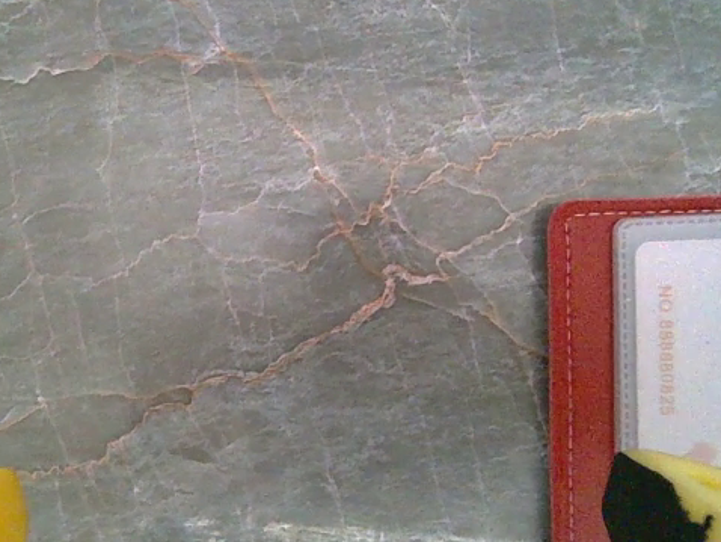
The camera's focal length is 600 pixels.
the pale credit card near x=711, y=337 depth (from camera)	13.9 cm
camera-to-point at x=500, y=56 distance	13.5 cm
the point at x=217, y=329 camera depth	13.7 cm
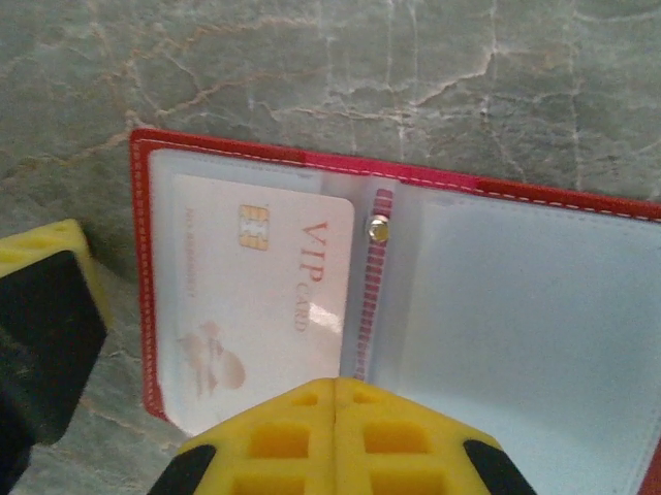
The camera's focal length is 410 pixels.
the point at x=569, y=455 depth (from camera)	9.8 cm
camera-to-point at x=93, y=137 distance	13.6 cm
the point at x=441, y=59 camera depth	8.8 cm
